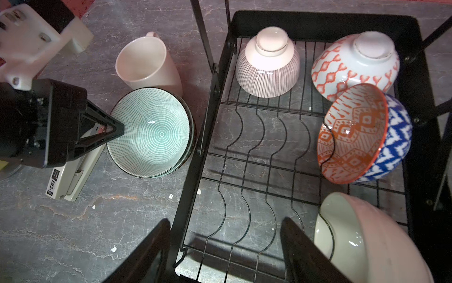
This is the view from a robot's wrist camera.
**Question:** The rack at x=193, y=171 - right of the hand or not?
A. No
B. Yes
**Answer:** A. No

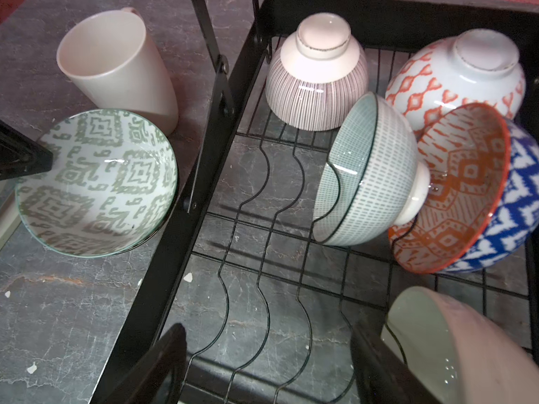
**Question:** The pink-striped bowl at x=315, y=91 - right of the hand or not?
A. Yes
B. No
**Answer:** A. Yes

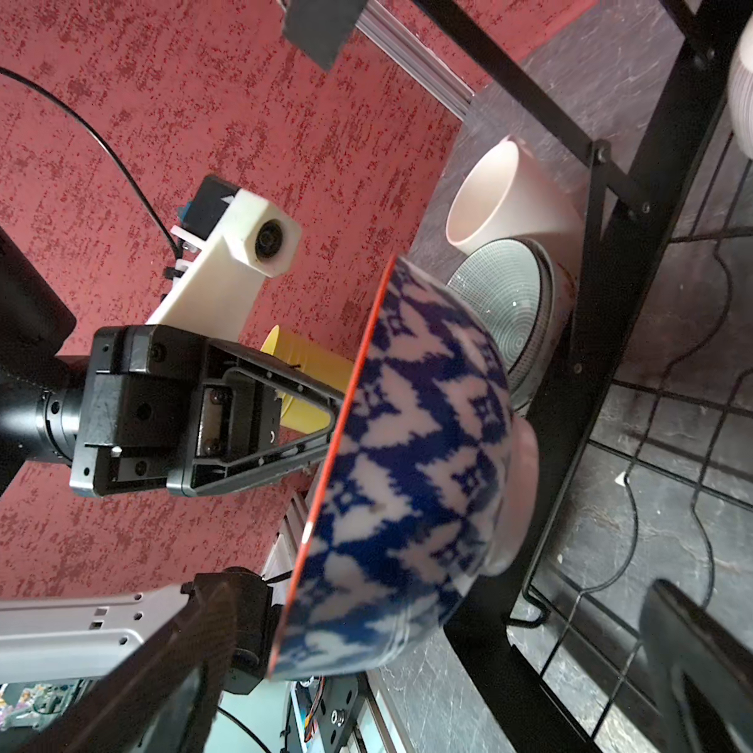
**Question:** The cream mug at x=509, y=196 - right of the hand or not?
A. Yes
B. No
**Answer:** A. Yes

